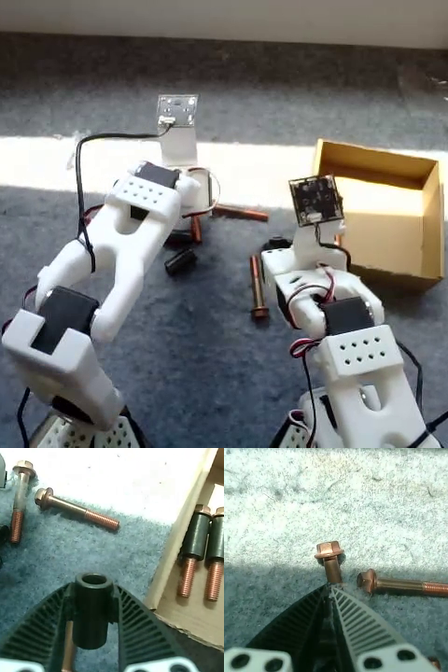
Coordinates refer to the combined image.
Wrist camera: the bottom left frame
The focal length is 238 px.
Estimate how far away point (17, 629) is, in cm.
8.6
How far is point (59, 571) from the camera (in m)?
0.20
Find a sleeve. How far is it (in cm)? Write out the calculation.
Position in the image: (89, 617)
Endpoints: (92, 649), (95, 573)
Size in pixels = sqrt((95 - 92)^2 + (649 - 573)^2) = 76 px
Real size ≈ 3.7 cm
Depth = focal length * real size / size in pixels = 238 * 3.7 / 76 = 11.6 cm
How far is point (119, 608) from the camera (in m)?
0.10
